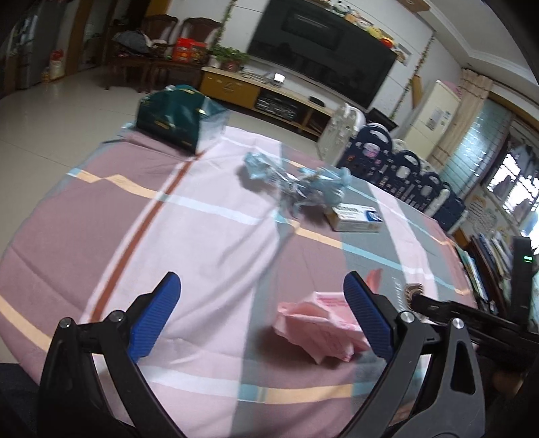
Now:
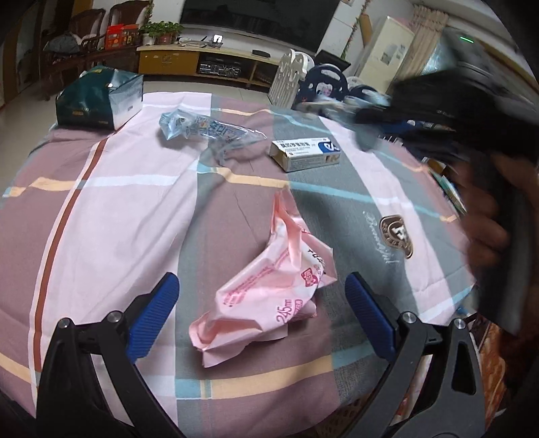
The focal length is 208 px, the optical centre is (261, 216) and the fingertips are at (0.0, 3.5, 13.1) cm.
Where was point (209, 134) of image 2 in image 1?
[285, 186]
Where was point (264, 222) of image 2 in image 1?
[321, 275]
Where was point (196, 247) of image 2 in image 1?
[268, 283]
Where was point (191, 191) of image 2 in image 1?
[272, 237]
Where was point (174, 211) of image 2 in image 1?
[259, 250]
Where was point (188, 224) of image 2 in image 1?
[269, 264]
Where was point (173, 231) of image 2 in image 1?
[259, 268]
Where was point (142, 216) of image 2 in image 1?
[225, 246]
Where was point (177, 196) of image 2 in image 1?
[260, 238]
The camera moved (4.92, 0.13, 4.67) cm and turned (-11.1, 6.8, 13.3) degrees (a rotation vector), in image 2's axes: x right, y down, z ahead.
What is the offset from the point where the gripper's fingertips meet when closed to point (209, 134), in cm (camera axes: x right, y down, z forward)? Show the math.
Same point in image 1: (285, 186)
Lens distortion: too large to triangulate
Depth by eye ≈ 24.1 cm
Right of the camera ≈ -6.5 cm
Down from the camera ≈ -10.3 cm
Offset = (right, down, depth) − fingertips = (-6.5, -10.3, 24.1) − (0.0, 3.5, 13.1) = (-6.5, -13.8, 11.0) cm
Would the fingertips close on that exact spot? no
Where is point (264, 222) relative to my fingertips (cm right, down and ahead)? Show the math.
Same point in image 1: (321, 275)
Lens distortion: too large to triangulate
Depth by eye ≈ 20.7 cm
Right of the camera = (x − centre x) × depth ÷ focal length = (264 − 261) × 20.7 ÷ 208 = 0.3 cm
Down from the camera = (y − centre y) × depth ÷ focal length = (222 − 216) × 20.7 ÷ 208 = 0.6 cm
Offset = (right, down, depth) − fingertips = (0.3, 0.6, 20.7) − (0.0, 3.5, 13.1) = (0.3, -2.9, 7.6) cm
Would the fingertips close on that exact spot? no
